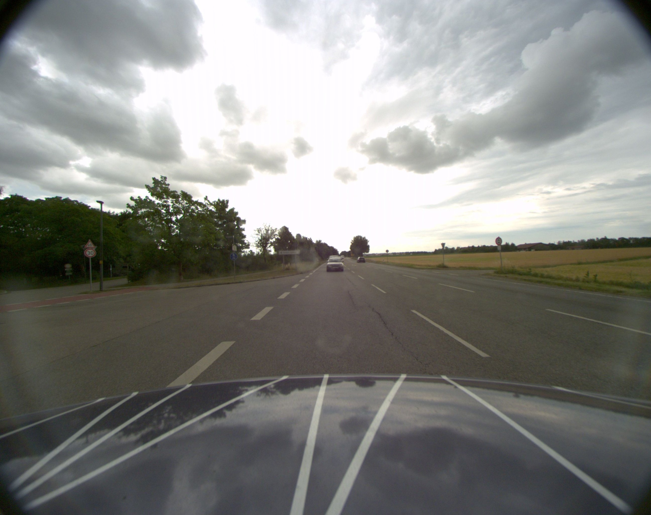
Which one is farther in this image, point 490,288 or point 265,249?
point 265,249

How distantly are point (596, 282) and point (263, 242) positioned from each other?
39607mm

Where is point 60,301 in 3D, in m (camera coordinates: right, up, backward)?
(-14.43, -2.23, -12.38)

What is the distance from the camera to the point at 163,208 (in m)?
20.7

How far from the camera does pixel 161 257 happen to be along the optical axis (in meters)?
23.9

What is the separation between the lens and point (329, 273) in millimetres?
21690

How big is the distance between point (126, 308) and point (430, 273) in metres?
19.8

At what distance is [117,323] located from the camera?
6.69m

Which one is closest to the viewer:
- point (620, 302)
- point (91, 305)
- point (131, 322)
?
point (131, 322)

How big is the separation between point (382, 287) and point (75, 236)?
42.8 m

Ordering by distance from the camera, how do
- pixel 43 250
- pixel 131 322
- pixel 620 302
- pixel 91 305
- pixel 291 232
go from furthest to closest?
1. pixel 291 232
2. pixel 43 250
3. pixel 91 305
4. pixel 620 302
5. pixel 131 322

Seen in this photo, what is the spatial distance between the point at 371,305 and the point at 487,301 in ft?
13.1

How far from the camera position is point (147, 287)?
60.6ft

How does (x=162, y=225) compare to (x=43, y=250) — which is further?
(x=43, y=250)

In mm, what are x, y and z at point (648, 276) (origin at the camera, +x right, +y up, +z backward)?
(18805, -965, -13375)

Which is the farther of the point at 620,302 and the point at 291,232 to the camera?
the point at 291,232

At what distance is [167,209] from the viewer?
21.9 m

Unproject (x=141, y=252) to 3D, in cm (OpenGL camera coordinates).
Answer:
(-1791, 75, -2207)

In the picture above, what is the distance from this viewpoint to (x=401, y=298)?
8725mm

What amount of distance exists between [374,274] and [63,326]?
59.4 feet

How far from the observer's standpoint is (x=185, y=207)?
23870 millimetres

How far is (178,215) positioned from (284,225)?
109 ft

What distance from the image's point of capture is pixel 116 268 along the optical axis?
174ft
